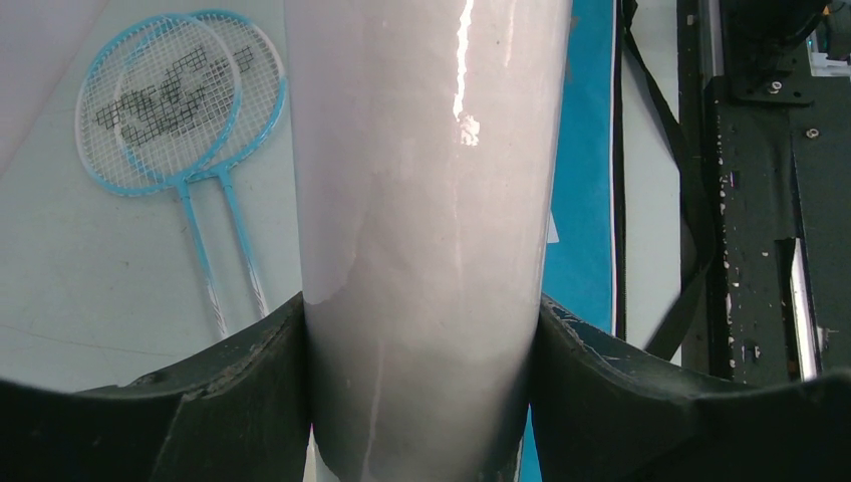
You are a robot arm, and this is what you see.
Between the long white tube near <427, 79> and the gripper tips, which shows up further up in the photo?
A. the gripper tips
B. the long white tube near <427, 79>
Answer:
B.
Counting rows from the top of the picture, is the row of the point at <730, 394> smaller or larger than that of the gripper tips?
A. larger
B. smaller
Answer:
A.
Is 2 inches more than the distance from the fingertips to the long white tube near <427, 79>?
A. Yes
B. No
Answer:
B.
